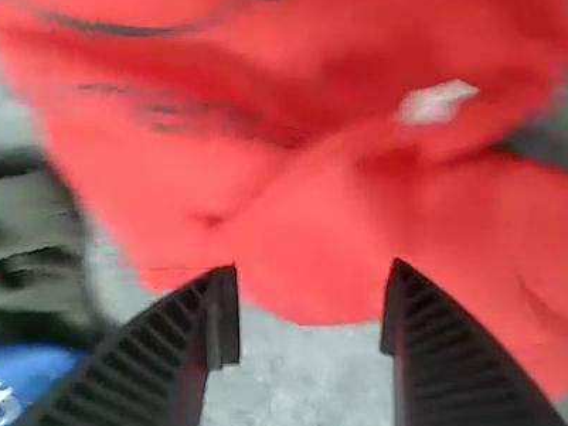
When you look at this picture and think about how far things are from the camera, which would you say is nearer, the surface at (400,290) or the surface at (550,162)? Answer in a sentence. Checking the surface at (400,290) against the surface at (550,162), the one with less depth is the surface at (400,290).
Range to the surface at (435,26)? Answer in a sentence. The surface at (435,26) has a depth from the camera of 8.1 inches.
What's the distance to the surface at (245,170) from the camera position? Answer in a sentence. The estimated depth of the surface at (245,170) from the camera is 8.5 inches.
